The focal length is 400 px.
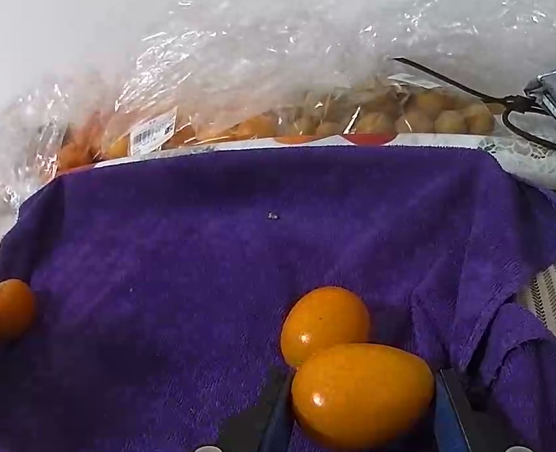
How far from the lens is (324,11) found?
27.5 cm

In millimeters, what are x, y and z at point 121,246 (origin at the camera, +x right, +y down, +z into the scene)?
(-105, 11, 255)

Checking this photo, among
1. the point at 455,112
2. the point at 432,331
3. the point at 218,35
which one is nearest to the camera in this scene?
the point at 432,331

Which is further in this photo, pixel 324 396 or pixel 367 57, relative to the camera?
pixel 367 57

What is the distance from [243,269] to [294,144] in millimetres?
84

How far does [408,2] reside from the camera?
0.775 ft

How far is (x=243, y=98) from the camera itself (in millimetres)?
310

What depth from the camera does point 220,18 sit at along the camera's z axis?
12.54 inches

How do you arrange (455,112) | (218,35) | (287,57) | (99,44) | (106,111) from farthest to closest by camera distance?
1. (99,44)
2. (106,111)
3. (218,35)
4. (287,57)
5. (455,112)

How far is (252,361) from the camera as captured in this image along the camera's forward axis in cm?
16.1

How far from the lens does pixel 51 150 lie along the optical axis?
0.347 meters

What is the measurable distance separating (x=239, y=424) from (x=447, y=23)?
249mm

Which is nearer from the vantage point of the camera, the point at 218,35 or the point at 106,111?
the point at 218,35

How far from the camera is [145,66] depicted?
1.151 feet

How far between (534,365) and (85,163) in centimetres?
38.7

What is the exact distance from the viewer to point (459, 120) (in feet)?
0.838

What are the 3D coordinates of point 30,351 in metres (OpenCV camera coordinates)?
(-0.154, 0.067, 0.202)

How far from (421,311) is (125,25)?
414 millimetres

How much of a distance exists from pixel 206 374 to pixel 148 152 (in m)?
0.226

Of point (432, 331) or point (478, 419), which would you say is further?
point (432, 331)

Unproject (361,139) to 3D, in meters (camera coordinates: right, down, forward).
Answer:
(0.048, -0.052, 0.233)

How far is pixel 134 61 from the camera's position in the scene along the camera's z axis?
1.241 feet

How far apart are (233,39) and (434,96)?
6.80 inches
